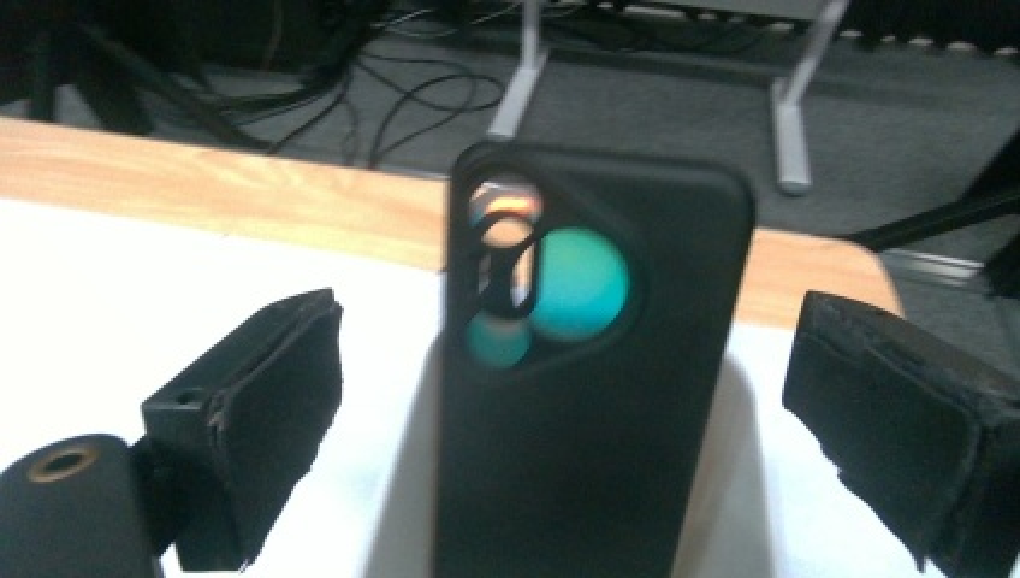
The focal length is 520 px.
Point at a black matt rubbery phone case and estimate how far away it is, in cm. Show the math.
Location: (597, 242)
Edge pixels: (444, 359), (716, 371)
Size in the image = √((716 - 444)² + (371 - 359)²) = 272 px
Actual size ≈ 7.1 cm
Distance = focal length × actual size / size in the image = 520 × 7.1 / 272 = 13.6 cm
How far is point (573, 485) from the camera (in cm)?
14.6
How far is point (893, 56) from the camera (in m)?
1.680
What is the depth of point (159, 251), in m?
0.299
